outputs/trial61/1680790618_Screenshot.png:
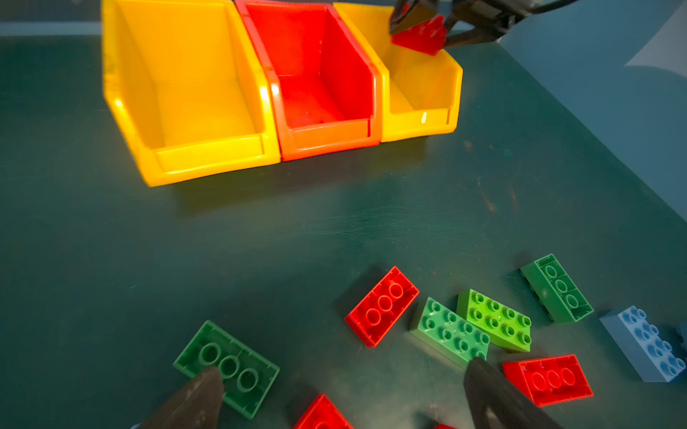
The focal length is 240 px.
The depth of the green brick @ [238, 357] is 17.2 cm.
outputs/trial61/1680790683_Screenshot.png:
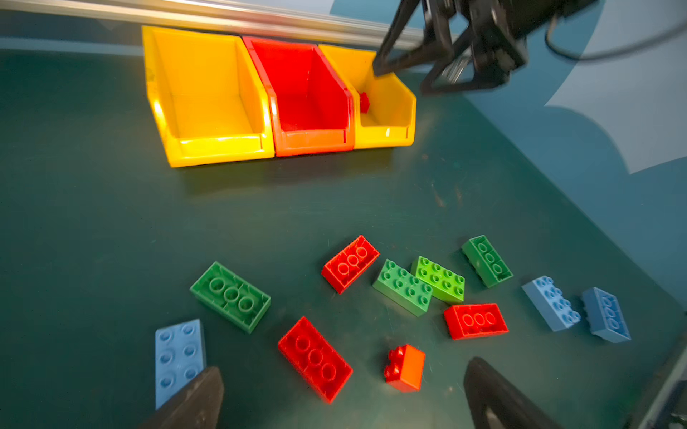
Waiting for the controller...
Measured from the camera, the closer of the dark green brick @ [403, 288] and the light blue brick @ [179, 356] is the light blue brick.
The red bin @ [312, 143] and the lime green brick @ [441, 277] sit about 23.5 cm from each other.
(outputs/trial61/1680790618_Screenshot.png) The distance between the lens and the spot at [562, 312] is 24.5 cm.
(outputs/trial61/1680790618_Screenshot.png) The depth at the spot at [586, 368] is 24.5 cm.
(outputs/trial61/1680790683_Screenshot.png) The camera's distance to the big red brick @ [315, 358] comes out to 21.5 cm.
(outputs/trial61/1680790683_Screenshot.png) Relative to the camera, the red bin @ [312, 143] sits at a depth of 32.9 cm.
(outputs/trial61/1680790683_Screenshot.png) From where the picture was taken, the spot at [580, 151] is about 49.9 cm away.
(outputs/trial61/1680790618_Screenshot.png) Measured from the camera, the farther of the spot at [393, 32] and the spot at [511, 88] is the spot at [511, 88].
